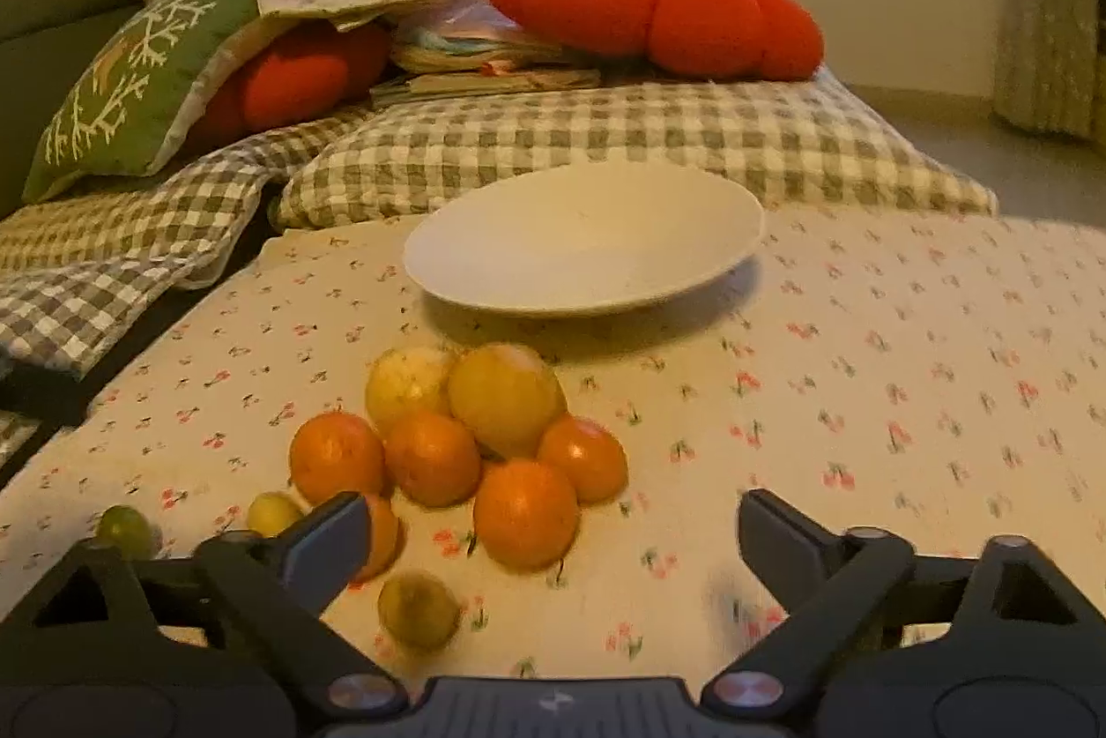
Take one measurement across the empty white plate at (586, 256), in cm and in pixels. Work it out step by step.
Actual size ≈ 20.9 cm
Edges: (402, 260), (766, 219)
Apparent size = √((766 - 402)² + (260 - 219)²) = 366 px
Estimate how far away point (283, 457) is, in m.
0.298
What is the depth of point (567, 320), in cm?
37.0
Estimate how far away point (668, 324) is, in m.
0.352
